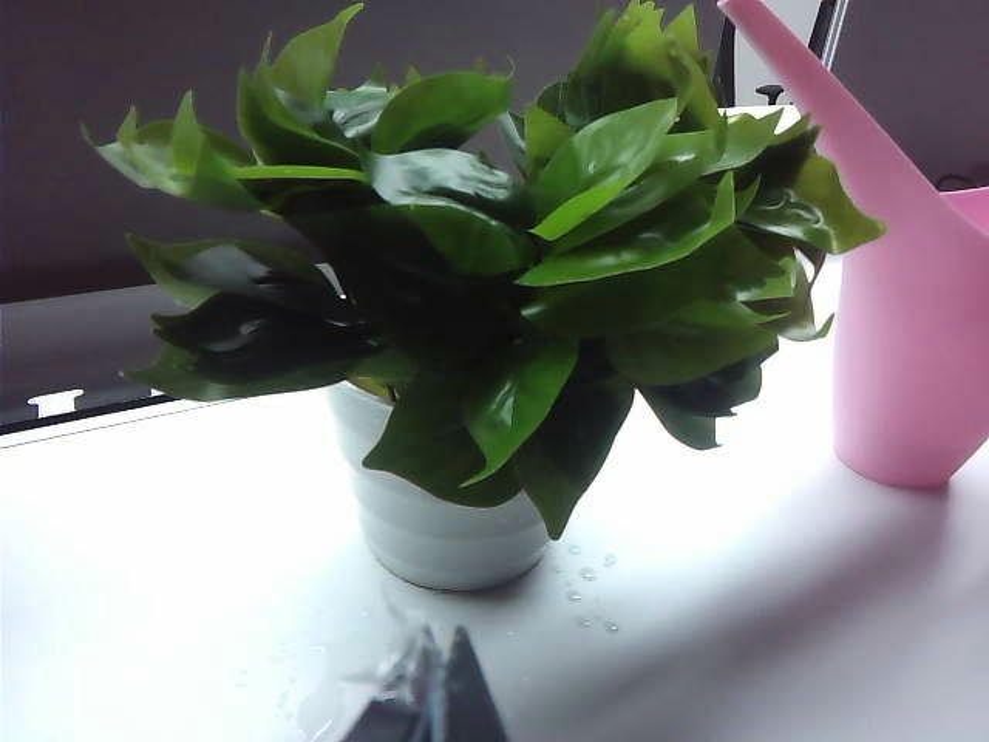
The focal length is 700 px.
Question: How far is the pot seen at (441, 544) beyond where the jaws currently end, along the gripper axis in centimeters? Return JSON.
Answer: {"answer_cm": 21.0}

